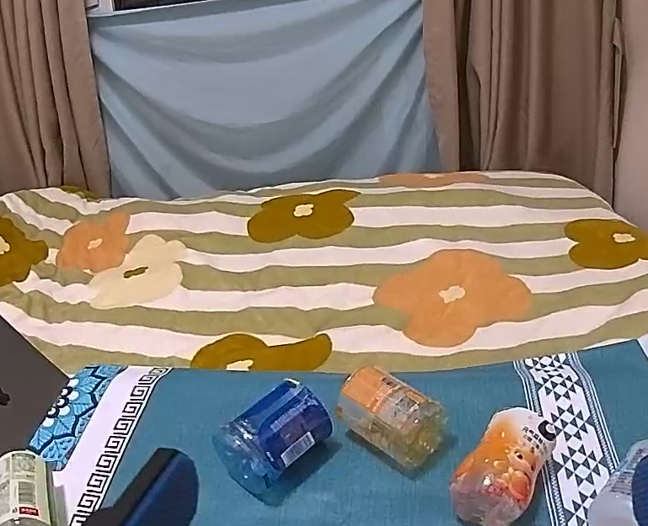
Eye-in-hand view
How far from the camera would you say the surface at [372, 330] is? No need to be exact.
87 centimetres
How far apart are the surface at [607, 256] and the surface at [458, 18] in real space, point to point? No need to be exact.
81 centimetres
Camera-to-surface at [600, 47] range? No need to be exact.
123 centimetres
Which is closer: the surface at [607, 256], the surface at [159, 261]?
The surface at [607, 256]
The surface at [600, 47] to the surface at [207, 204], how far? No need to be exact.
117 centimetres
